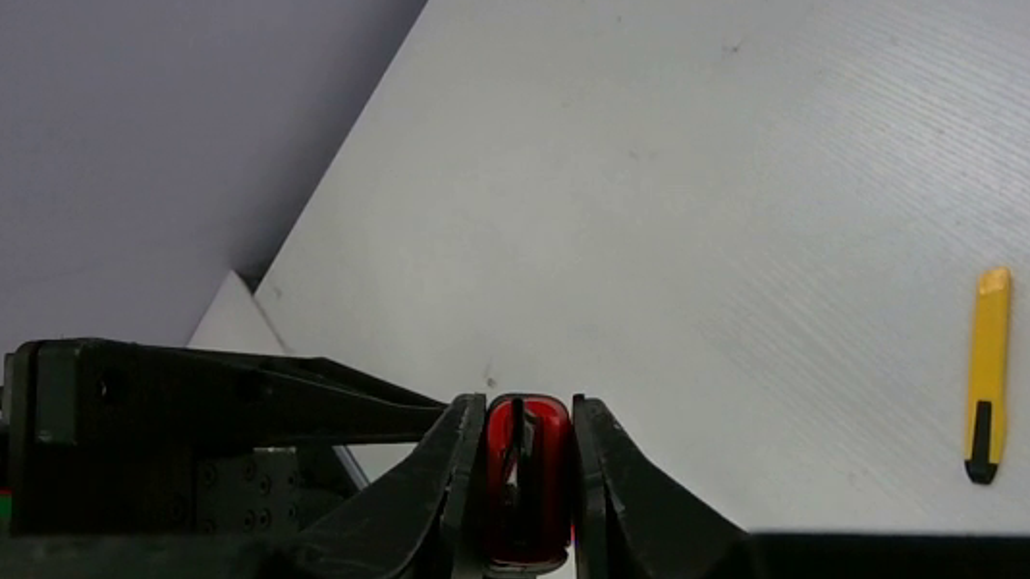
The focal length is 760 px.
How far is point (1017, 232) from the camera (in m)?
0.364
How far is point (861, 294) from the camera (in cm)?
40.2
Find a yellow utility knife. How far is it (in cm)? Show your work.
Location: (988, 361)
Endpoints: (984, 483), (992, 269)
Size in the image = sqrt((992 - 984)^2 + (483 - 269)^2) = 214 px
True size ≈ 10.1 cm
Distance = focal length * true size / size in the image = 760 * 10.1 / 214 = 35.9 cm
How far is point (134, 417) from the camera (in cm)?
16.7
